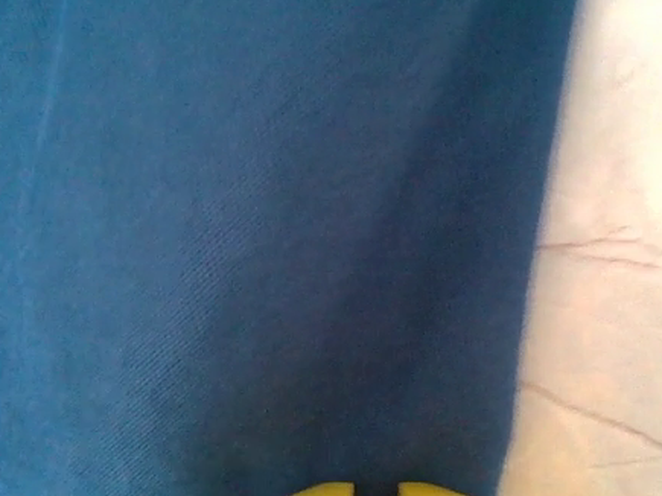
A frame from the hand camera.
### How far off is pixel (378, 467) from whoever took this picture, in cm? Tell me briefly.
Somewhere near 8.9 centimetres.

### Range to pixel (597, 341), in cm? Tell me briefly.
The depth is 7.6 centimetres.

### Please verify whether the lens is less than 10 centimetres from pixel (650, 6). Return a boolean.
True

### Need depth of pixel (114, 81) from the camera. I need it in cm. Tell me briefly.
It's roughly 8.5 centimetres from the lens.

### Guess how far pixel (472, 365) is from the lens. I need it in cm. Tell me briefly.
Maybe 8.2 centimetres.

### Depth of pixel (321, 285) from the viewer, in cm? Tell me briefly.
Its depth is about 8.5 centimetres.

